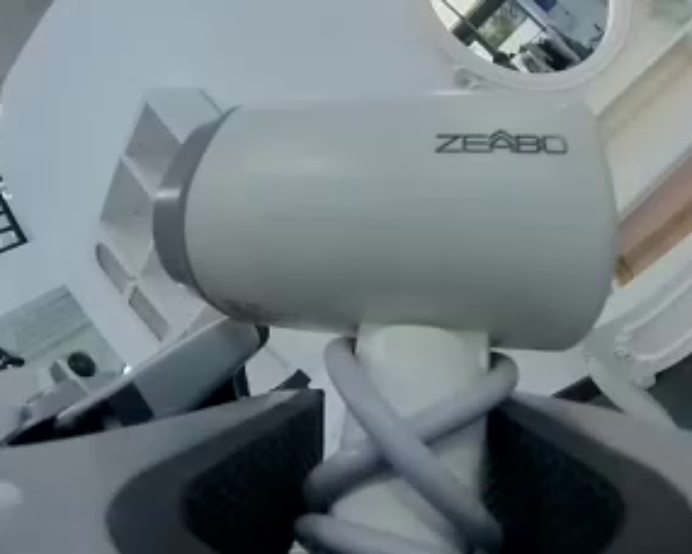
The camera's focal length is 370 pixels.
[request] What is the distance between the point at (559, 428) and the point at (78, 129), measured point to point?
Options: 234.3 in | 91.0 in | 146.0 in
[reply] 91.0 in
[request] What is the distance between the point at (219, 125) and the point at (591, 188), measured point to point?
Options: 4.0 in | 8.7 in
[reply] 4.0 in
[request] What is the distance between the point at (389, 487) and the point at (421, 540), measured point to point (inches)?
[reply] 0.6 in.
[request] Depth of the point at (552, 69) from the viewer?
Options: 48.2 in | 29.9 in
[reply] 29.9 in
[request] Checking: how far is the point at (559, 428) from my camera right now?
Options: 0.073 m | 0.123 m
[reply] 0.073 m
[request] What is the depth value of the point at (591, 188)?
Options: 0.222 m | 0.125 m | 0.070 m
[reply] 0.070 m
